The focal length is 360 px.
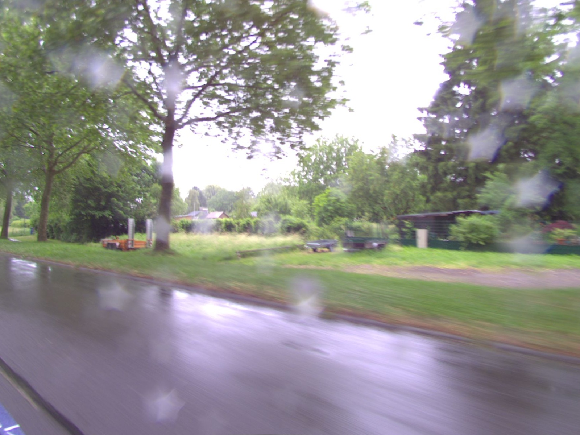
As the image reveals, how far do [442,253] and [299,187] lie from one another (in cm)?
4252

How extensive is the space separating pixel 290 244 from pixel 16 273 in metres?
16.7

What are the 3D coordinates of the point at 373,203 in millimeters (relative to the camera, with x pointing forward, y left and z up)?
(38439, -8718, 1448)

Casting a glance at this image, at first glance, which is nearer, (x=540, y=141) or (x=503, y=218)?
(x=503, y=218)

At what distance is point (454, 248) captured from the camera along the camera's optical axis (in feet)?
77.2

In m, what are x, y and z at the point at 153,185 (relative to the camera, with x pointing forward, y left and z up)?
(44.97, 17.33, 4.03)

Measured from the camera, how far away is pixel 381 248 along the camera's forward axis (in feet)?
73.4

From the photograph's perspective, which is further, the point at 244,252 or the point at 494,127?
the point at 494,127

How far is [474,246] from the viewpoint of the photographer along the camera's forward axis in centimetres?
2269

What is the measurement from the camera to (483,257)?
18791 mm

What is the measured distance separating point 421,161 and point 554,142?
9662 mm

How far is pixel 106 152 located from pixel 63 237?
26946mm

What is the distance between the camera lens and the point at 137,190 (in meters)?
38.5

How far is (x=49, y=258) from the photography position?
45.5 feet

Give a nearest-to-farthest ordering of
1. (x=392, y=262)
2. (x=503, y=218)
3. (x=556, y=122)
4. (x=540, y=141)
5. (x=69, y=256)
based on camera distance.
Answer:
(x=69, y=256) → (x=392, y=262) → (x=503, y=218) → (x=540, y=141) → (x=556, y=122)

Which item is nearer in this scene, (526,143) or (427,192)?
(526,143)

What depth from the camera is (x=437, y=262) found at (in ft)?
59.6

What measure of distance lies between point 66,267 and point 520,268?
1805 cm

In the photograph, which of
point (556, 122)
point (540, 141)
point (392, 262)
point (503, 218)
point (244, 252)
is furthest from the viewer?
point (556, 122)

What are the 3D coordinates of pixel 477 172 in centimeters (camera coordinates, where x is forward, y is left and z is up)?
(3375, -1693, 395)

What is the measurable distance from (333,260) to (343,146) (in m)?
44.7

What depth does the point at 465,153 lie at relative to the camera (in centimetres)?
3393

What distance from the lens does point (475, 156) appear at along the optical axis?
30.4 meters
